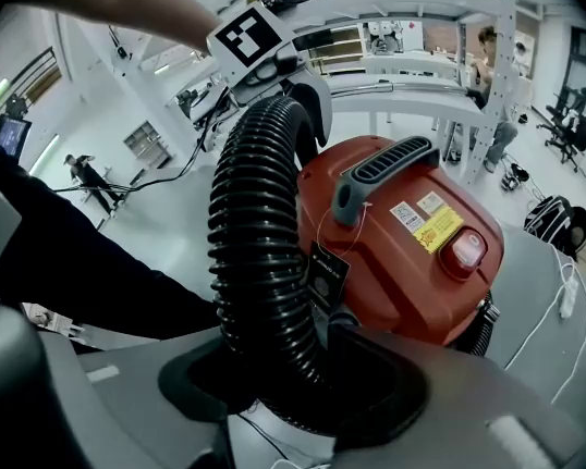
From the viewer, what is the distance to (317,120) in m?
0.206

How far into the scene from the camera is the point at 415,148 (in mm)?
129

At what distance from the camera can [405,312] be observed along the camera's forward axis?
0.117 m

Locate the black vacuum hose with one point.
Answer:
[253,231]

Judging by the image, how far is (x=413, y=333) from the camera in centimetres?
11.3

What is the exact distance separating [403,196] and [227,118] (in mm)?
1359

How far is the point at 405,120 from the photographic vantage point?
146.4cm

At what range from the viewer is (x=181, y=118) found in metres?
1.119

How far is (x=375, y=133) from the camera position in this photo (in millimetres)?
1143

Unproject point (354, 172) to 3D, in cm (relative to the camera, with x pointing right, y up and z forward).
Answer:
(5.3, 5.4, 13.3)

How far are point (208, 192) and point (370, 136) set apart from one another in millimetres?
1270

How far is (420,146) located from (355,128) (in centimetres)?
155.7

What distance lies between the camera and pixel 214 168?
1429 mm

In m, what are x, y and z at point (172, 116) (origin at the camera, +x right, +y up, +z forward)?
(-1.036, 1.027, 1.063)

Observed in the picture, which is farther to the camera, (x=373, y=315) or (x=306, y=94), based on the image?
(x=306, y=94)

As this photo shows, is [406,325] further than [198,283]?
No

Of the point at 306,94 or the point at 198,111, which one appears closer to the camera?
the point at 306,94
